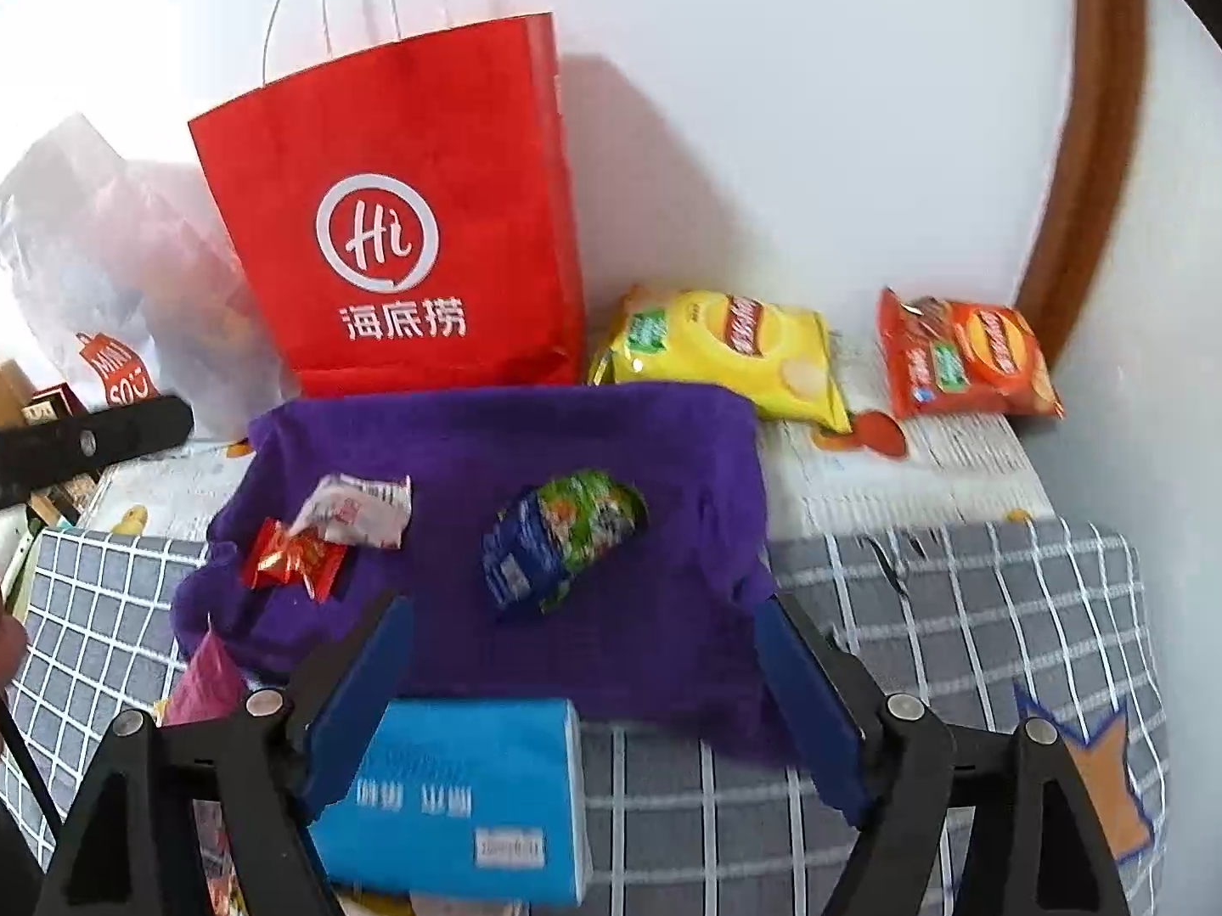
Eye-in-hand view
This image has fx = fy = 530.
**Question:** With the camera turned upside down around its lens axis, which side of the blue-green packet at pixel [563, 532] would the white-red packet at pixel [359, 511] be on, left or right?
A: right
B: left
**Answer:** A

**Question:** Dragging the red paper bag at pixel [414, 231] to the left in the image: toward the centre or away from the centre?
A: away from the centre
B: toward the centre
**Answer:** A

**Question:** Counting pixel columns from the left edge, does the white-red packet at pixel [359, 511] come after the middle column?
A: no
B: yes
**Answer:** A

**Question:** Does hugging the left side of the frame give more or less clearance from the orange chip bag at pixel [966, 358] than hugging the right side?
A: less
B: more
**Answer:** B

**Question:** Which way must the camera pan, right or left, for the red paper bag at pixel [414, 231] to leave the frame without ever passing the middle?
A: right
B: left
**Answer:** A

